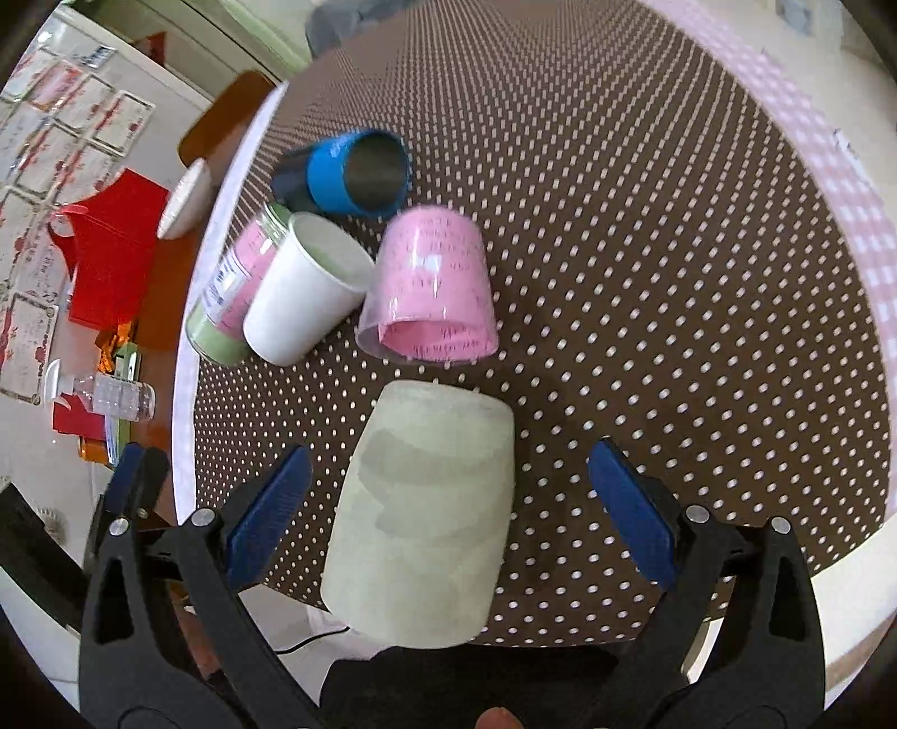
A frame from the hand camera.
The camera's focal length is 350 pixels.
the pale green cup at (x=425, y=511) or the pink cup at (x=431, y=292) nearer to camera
The pale green cup.
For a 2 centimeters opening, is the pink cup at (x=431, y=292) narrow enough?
No.
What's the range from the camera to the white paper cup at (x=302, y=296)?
18.8 centimeters.
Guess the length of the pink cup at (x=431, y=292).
8.5 centimeters.
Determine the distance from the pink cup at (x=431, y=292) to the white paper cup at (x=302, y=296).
8.9 centimeters.
